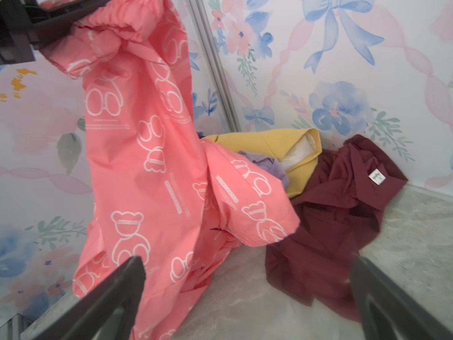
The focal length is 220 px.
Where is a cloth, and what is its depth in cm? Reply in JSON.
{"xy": [341, 203], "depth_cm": 42.8}
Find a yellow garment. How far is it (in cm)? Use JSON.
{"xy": [273, 142], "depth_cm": 56.8}
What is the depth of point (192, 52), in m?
0.684
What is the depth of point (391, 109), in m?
0.457
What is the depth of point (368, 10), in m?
0.398
